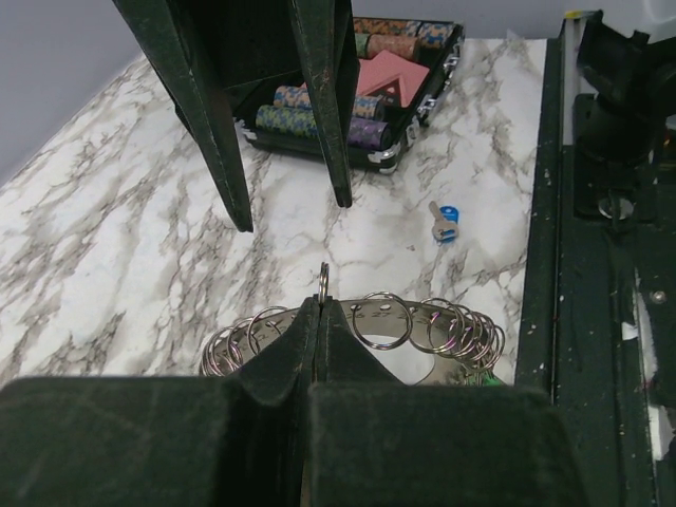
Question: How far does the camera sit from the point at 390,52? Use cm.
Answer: Approx. 57.3 cm

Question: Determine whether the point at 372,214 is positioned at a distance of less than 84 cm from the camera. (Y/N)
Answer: Y

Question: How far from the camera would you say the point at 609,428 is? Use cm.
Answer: Approx. 29.6 cm

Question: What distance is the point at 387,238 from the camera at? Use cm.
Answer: Approx. 42.8 cm

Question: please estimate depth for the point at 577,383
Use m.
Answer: Approx. 0.318 m

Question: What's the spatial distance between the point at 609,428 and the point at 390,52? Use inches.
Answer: Approx. 20.1 in

